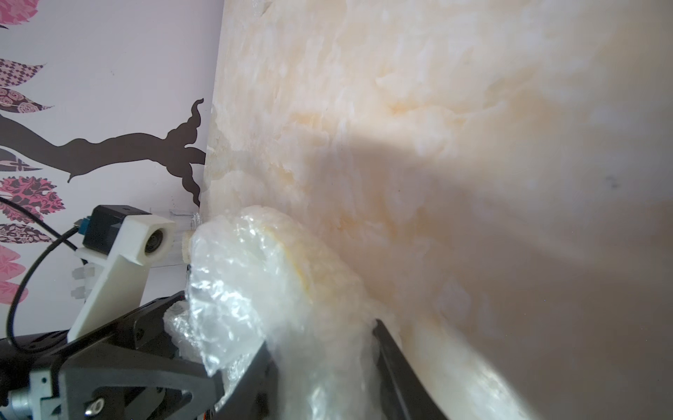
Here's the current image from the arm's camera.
The range from the camera to the spot at (150, 344) is 180 mm.
Seen from the camera, the spot at (115, 210) lies at a depth of 176 mm.
The distance separating the spot at (115, 210) and the spot at (523, 151) is roughly 248 mm.
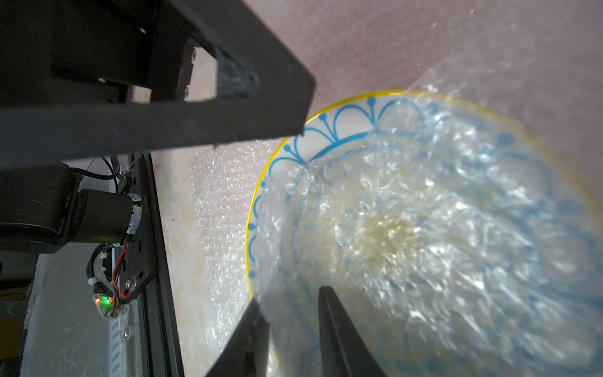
The range from the camera to the spot at (45, 319) is 441 mm.
Seen from the camera, the spot at (68, 330) lies at a depth of 358 mm.
The distance separating the spot at (45, 319) and the spot at (220, 208) is roughly 551 mm.
